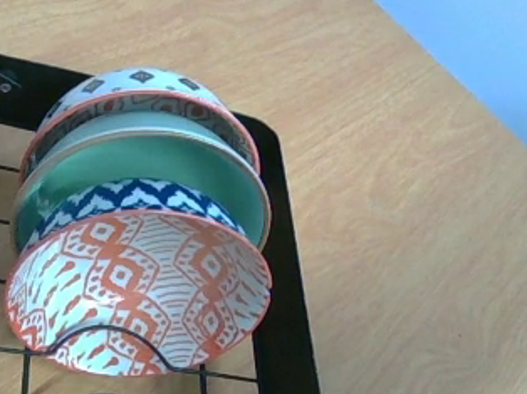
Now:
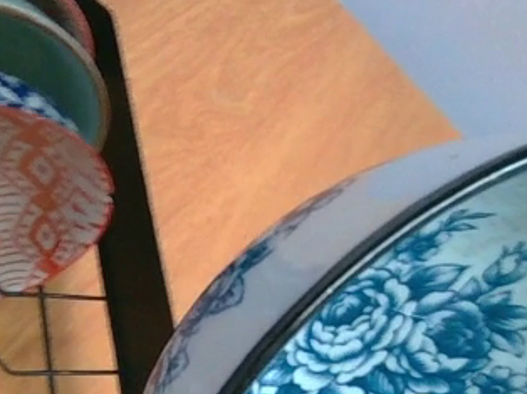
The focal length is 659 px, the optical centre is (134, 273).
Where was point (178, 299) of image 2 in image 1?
[327, 386]
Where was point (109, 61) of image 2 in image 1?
[274, 177]
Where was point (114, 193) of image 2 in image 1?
[272, 288]
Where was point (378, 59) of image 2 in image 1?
out of view
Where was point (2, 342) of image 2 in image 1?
out of view
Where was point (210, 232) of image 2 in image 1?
[358, 328]
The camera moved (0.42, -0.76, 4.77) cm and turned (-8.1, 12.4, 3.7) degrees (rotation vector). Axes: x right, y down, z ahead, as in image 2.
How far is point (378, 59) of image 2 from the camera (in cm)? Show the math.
Match in image 1: out of view, so can't triangulate
Estimated depth ≈ 56.4 cm
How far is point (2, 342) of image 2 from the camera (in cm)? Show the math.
Match in image 1: out of view, so can't triangulate
Estimated depth ≈ 30.1 cm
